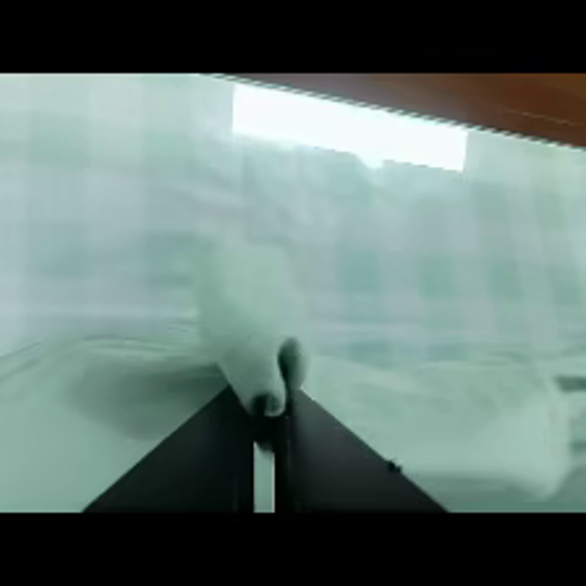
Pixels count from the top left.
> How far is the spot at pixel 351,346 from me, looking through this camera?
0.482 meters
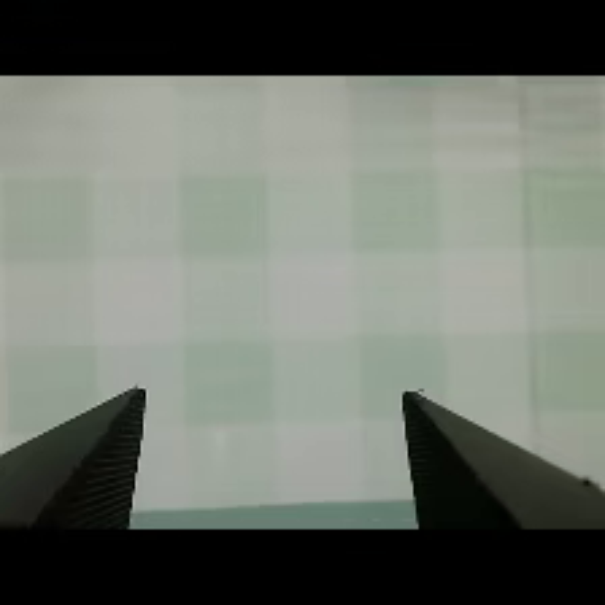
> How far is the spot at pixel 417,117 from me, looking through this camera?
0.297 meters
